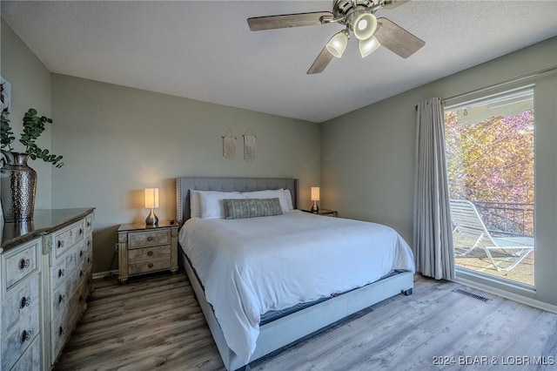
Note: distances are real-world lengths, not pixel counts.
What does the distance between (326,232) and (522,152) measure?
7.71 feet

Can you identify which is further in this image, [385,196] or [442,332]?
[385,196]

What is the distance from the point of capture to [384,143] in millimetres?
3518

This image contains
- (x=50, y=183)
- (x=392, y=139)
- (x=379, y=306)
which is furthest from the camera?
(x=392, y=139)

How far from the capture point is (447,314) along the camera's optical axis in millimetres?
2068

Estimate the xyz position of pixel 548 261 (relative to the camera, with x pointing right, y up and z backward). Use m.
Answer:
(2.55, -0.72, -2.10)

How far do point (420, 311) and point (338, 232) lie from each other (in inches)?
43.4

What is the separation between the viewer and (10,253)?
101 cm

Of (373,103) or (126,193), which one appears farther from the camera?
(373,103)

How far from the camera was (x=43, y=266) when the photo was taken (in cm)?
129

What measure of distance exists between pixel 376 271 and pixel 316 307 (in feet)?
2.52

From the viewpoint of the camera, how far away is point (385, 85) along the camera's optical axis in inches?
119

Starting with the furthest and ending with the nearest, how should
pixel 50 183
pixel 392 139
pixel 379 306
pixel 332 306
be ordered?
pixel 392 139 → pixel 50 183 → pixel 379 306 → pixel 332 306

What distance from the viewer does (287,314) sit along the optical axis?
1.64 meters

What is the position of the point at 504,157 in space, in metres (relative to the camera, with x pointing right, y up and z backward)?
(2.61, 0.33, -2.57)

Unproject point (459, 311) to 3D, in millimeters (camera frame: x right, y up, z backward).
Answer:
(1727, -1203, -2129)

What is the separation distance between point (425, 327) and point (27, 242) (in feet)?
9.19

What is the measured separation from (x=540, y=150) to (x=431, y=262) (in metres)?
1.59

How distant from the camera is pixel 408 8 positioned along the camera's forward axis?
66.1 inches

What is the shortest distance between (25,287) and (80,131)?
241cm

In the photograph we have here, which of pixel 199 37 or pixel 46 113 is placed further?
pixel 46 113

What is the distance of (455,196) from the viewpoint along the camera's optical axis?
2941 mm

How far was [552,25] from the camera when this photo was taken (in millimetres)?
1892
